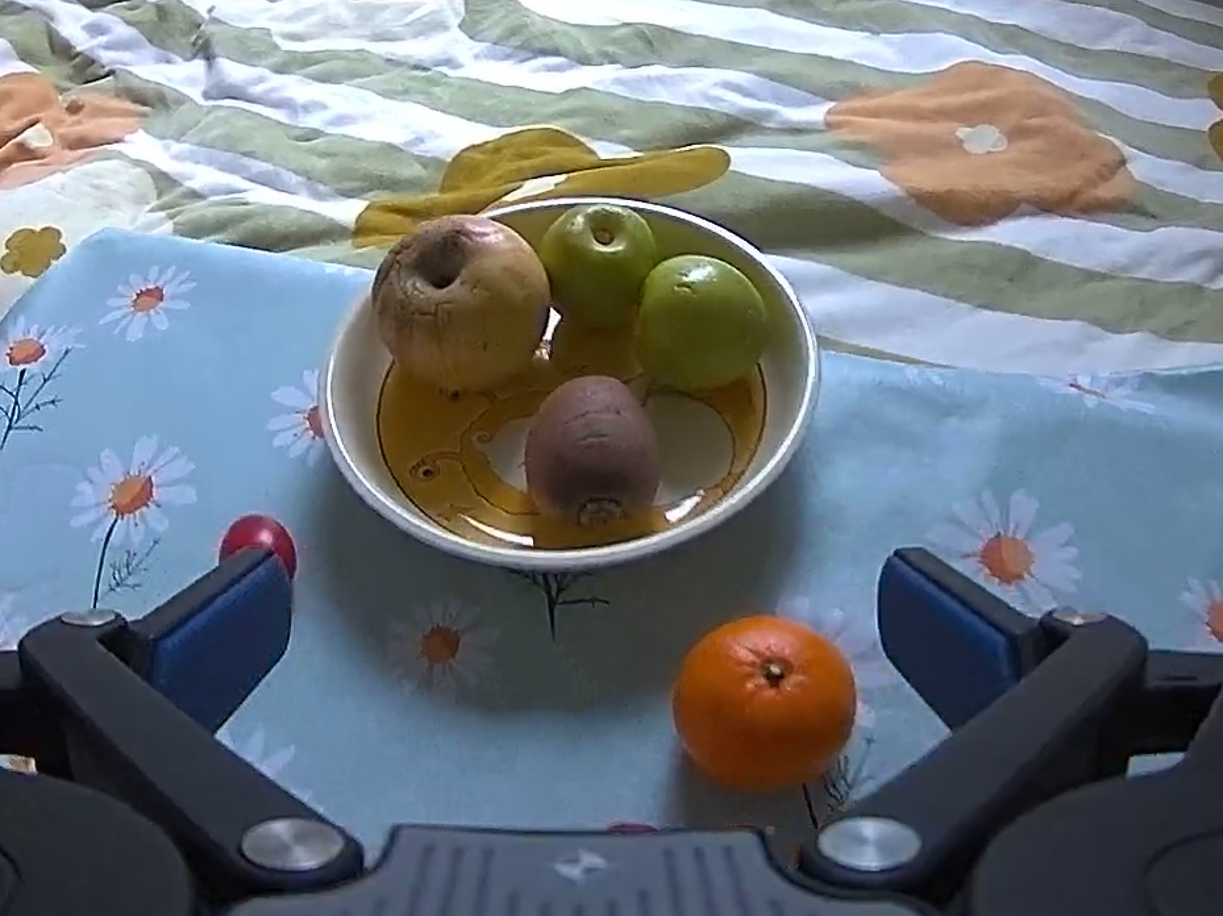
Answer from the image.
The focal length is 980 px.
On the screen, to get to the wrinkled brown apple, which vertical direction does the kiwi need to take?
up
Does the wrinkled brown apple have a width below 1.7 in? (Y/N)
N
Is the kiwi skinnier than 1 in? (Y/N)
N
